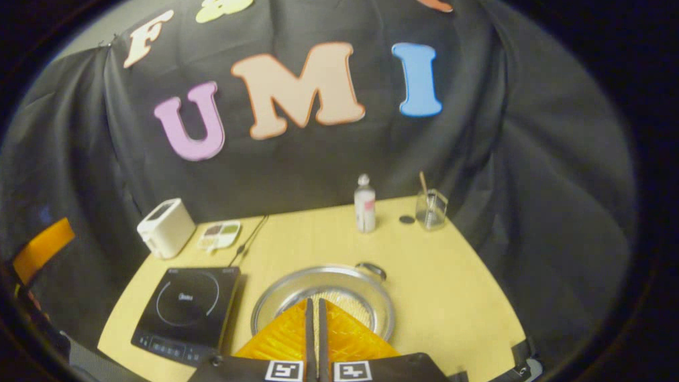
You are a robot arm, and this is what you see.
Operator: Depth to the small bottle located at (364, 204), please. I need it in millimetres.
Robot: Around 614 millimetres
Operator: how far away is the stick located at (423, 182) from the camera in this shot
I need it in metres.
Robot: Around 0.702 metres
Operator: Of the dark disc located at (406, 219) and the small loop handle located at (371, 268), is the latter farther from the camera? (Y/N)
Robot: N
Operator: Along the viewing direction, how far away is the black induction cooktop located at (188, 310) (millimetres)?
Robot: Around 327 millimetres
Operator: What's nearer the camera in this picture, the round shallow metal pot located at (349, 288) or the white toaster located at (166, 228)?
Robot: The round shallow metal pot
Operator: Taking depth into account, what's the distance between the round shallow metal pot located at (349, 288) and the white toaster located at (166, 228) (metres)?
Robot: Around 0.666 metres
